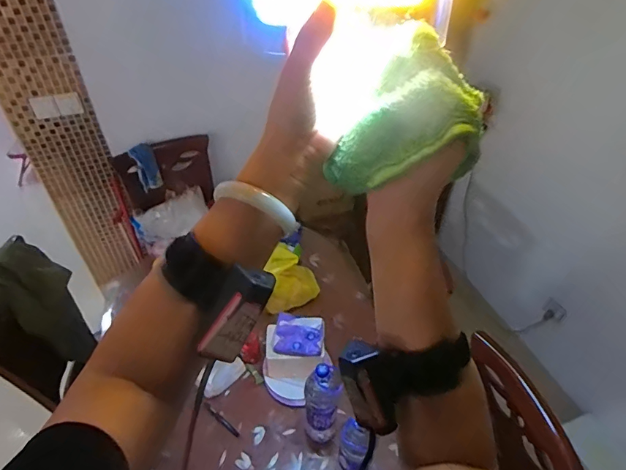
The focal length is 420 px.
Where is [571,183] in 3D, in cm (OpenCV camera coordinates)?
(116.4, -23.2, 188.6)

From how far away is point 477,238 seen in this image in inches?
89.48

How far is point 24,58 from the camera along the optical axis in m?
1.438

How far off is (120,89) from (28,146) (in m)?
0.407

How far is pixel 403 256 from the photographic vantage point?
32.4cm

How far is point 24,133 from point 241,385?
124.9cm

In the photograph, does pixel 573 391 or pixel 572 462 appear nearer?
pixel 572 462

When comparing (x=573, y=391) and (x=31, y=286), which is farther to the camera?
(x=573, y=391)

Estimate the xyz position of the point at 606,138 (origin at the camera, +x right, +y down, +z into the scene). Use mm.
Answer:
(1206, -395, 1721)

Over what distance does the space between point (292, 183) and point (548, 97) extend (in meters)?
1.970

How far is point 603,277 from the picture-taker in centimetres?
178.8

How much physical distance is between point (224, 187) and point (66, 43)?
153.1 centimetres

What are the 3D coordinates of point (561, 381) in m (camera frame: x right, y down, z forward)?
(1.108, 0.654, 1.870)

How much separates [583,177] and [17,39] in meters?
2.253

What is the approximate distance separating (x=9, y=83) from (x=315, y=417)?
4.953 feet

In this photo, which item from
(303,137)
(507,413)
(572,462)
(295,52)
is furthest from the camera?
(507,413)

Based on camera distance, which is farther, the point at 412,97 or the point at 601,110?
the point at 601,110

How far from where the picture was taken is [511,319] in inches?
81.30

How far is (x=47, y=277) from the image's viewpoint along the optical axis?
1.341 metres

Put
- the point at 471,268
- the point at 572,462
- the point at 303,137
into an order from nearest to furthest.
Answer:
the point at 303,137 → the point at 572,462 → the point at 471,268

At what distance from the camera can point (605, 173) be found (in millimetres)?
1744

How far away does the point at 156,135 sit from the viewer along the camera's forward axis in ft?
5.877

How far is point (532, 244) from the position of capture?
6.619ft
